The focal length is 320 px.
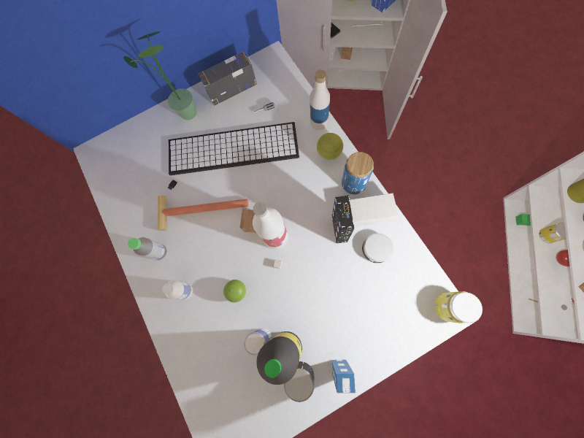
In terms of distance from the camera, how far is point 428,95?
1.943m

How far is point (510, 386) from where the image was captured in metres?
1.504

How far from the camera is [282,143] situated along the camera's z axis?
1.043 m

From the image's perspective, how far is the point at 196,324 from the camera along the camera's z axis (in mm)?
926

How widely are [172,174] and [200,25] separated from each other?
1.524ft

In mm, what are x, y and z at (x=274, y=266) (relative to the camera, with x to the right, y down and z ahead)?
(-50, 141, 933)

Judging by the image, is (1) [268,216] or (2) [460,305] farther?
(2) [460,305]

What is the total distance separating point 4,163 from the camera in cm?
202.4

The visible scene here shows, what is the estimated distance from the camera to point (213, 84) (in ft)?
3.379

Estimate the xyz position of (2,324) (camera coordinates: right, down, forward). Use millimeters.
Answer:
(-1596, 582, 1751)

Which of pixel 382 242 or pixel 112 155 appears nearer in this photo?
pixel 382 242

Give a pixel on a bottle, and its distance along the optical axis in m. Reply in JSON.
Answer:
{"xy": [177, 290], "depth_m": 0.864}

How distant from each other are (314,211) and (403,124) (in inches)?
47.87

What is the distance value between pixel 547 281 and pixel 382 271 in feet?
3.312

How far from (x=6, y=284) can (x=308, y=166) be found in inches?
76.07

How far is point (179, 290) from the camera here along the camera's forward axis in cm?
87.0

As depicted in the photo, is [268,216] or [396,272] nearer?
[268,216]

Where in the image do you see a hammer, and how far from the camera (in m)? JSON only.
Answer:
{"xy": [193, 209], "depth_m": 0.995}

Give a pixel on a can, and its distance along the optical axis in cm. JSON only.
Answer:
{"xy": [301, 383], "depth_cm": 76.6}

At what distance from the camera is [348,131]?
6.287 feet
